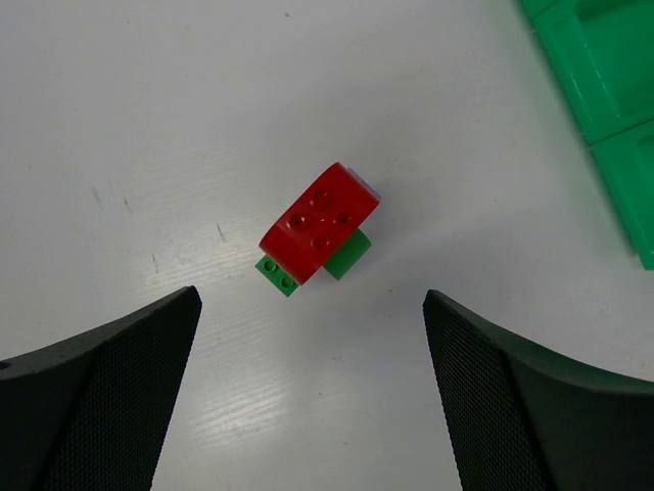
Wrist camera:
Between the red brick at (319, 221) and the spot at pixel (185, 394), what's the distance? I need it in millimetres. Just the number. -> 244
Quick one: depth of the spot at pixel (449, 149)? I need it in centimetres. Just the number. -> 36.7
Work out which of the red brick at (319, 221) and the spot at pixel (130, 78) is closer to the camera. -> red brick at (319, 221)
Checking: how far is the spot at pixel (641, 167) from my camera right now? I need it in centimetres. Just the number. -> 32.3
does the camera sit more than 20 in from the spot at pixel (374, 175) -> no
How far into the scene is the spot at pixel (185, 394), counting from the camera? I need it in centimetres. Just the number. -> 35.6
